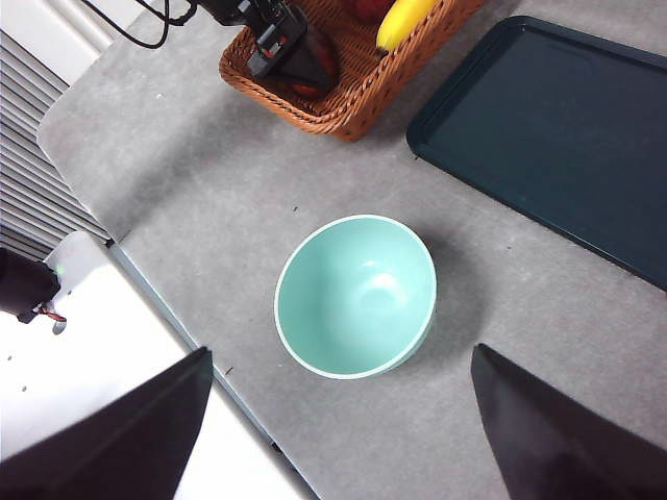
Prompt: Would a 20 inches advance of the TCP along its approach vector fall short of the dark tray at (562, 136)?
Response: no

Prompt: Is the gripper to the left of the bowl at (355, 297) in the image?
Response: yes

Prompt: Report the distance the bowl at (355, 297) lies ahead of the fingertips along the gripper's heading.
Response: 22.6 centimeters

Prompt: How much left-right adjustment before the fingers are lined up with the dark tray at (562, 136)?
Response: 17.2 centimeters to the right

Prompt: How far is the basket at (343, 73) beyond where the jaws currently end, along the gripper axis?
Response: 41.3 centimeters

